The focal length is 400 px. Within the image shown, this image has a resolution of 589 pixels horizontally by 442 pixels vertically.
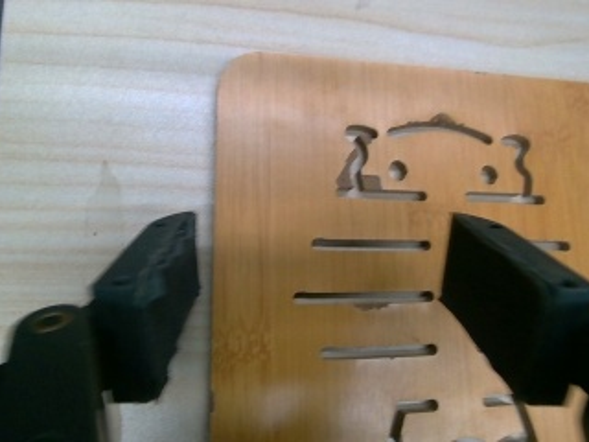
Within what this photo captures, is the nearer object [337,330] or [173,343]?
[173,343]

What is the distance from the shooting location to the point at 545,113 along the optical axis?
0.463 ft

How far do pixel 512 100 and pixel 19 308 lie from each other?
165 mm

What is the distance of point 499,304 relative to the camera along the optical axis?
0.253 feet

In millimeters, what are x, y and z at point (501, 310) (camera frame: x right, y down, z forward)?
(40, 17, 77)

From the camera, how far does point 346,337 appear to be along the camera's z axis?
0.12 metres

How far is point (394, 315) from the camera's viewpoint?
11.8 centimetres

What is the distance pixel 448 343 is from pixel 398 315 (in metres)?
0.02

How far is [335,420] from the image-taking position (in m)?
0.11

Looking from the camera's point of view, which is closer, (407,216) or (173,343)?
(173,343)

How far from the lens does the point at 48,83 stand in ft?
0.37

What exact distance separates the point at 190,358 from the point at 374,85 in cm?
10.1

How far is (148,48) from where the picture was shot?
0.12m

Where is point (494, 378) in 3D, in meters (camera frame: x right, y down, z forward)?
(0.061, 0.048, 0.121)

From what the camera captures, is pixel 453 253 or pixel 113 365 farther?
pixel 453 253

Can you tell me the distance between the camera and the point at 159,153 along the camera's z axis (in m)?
0.11

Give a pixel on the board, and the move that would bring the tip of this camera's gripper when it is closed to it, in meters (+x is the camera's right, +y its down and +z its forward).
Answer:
[411,212], offset (0.029, -0.010, 0.011)

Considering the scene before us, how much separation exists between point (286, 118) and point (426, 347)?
0.08 metres
